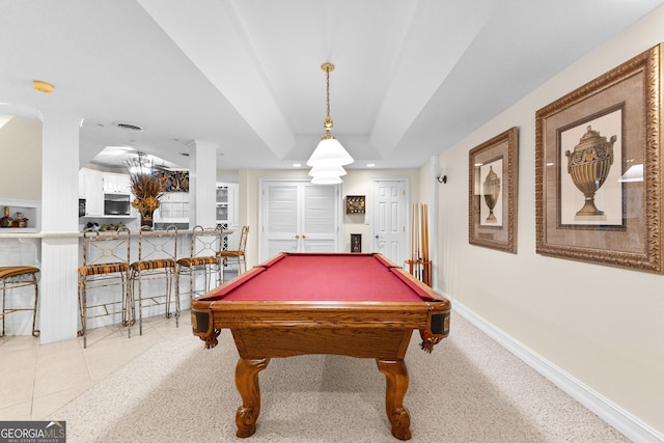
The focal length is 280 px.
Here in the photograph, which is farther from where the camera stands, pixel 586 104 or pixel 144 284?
pixel 144 284

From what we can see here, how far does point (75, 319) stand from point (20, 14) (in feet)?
8.76

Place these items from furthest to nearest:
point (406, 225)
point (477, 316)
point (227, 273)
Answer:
point (227, 273) > point (406, 225) > point (477, 316)

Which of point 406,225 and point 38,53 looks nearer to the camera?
point 38,53

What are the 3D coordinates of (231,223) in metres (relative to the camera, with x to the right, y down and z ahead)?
(-2.51, 0.05, 7.07)

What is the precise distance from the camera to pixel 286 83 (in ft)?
9.67

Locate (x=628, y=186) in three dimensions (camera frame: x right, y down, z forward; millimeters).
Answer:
(1641, -195, 1561)

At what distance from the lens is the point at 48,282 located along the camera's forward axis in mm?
2756

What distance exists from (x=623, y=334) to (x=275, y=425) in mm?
2039

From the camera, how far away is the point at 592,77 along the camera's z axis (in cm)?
180

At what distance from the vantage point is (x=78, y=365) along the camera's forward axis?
7.50ft

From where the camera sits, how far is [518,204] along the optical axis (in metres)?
2.57

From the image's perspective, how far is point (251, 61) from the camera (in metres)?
2.47

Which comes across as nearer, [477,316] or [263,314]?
[263,314]

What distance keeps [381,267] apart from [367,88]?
1.95 meters

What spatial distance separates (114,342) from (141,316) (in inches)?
16.1

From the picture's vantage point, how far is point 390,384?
1.48 m

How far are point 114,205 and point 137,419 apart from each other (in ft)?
19.1

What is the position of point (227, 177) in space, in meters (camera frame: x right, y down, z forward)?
(-2.47, -1.03, 6.67)

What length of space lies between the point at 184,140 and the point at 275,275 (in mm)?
2828

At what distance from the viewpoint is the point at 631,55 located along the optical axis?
61.8 inches

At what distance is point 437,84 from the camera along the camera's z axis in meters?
2.23

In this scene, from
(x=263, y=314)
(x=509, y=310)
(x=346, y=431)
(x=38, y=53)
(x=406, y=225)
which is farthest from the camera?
(x=406, y=225)
